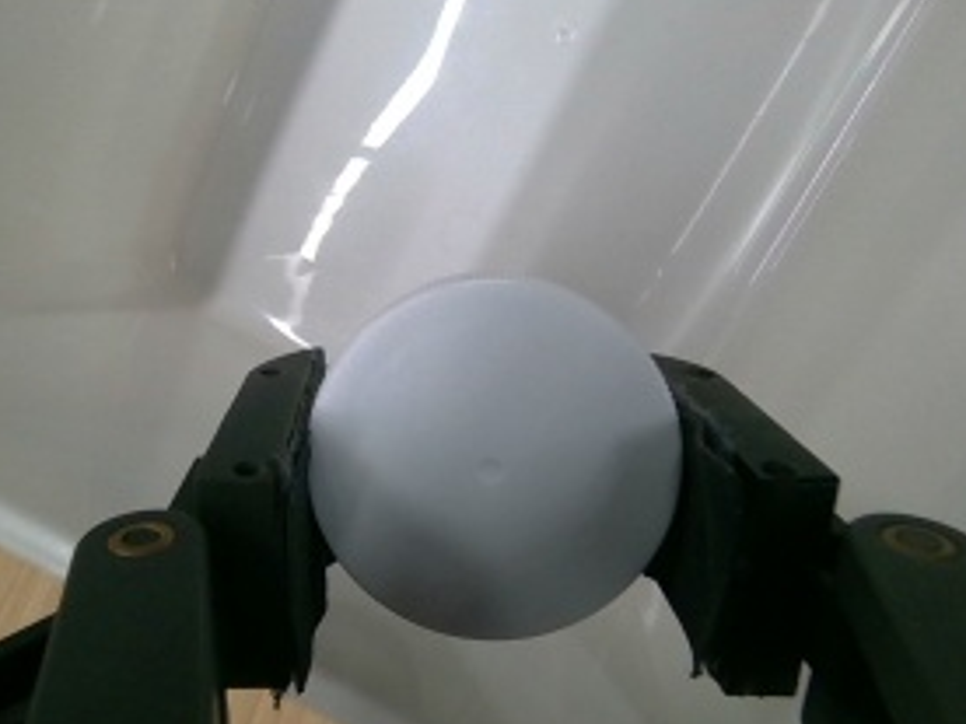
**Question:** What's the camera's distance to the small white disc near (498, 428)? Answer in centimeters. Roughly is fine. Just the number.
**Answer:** 9

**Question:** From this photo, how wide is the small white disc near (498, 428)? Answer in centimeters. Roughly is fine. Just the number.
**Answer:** 4

